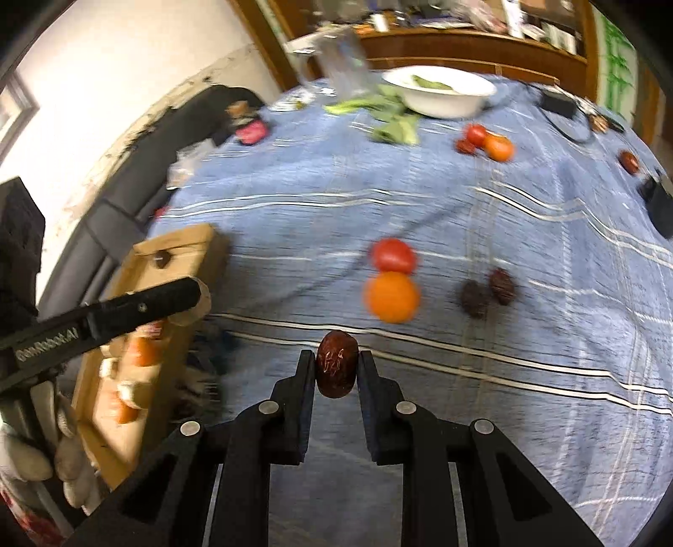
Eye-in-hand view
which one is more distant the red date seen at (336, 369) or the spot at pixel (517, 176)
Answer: The spot at pixel (517, 176)
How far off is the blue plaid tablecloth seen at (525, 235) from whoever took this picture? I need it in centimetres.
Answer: Approximately 16.6 cm
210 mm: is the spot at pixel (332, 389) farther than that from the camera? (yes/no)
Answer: No
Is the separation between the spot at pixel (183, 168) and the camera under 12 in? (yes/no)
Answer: No
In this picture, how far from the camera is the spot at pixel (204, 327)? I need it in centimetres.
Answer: Approximately 22.7 cm
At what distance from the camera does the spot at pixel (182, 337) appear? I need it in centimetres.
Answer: Approximately 20.7 cm
